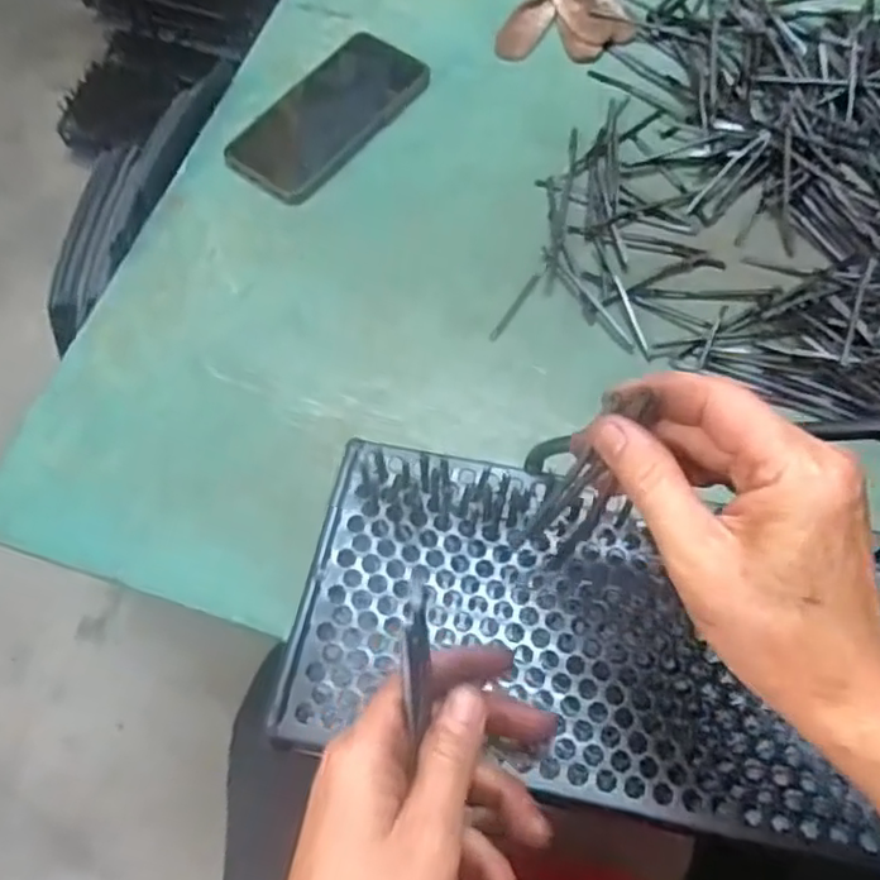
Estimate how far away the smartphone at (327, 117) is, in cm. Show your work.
Edge pixels: (253, 182), (400, 50)
True size across the line of sight: about 15.1 cm
Size in pixels = sqrt((400 - 253)^2 + (182 - 50)^2) = 198 px
Focal length: about 790 px
Depth = focal length * true size / size in pixels = 790 * 15.1 / 198 = 60.2 cm
